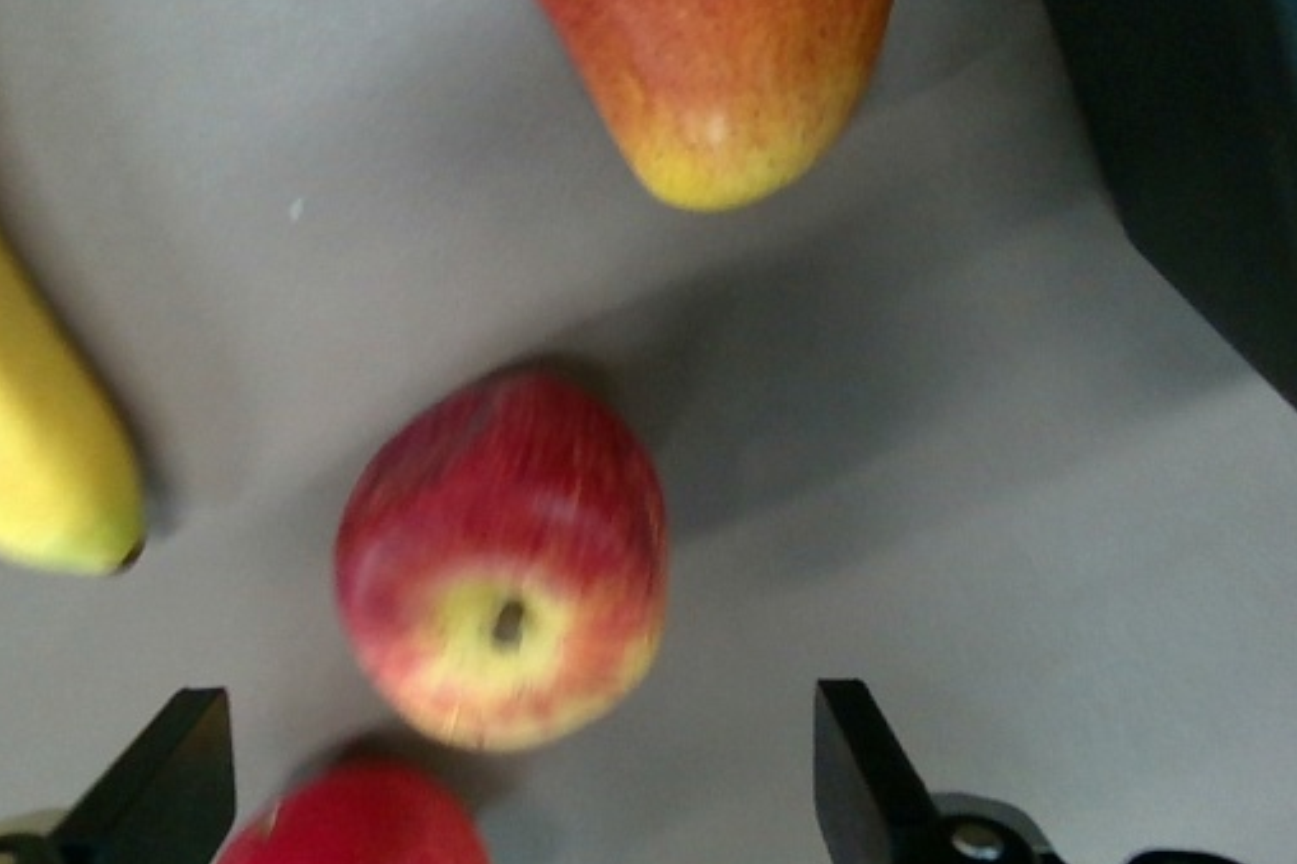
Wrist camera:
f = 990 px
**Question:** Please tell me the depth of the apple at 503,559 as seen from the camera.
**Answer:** 18.2 centimetres

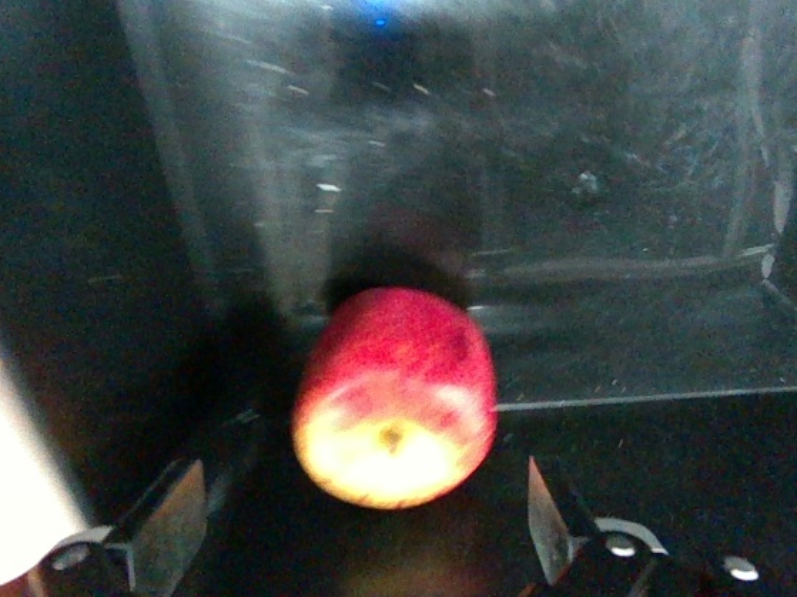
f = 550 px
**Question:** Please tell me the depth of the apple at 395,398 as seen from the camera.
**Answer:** 17.7 centimetres

